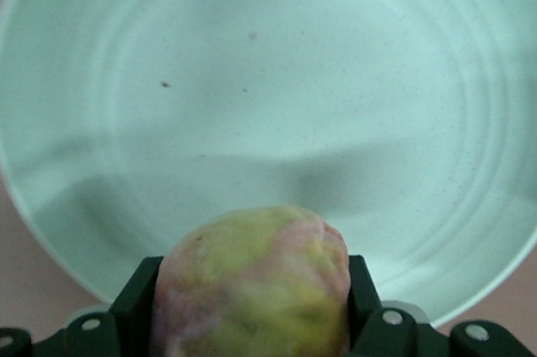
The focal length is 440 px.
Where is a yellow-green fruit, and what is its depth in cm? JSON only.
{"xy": [253, 285], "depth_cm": 12.2}
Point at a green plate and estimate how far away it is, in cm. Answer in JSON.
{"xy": [255, 23], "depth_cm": 17.6}
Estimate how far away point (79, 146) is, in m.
0.199
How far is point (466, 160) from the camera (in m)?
0.190
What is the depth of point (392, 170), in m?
0.199
